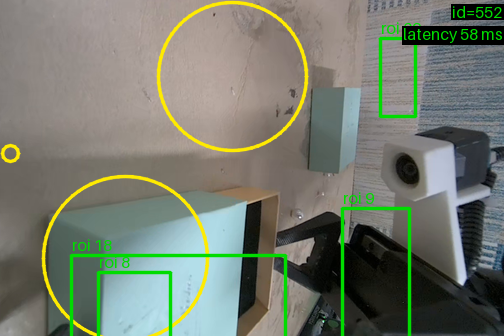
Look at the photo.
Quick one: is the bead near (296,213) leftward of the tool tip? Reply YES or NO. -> NO.
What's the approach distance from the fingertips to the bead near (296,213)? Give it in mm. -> Something like 198mm.
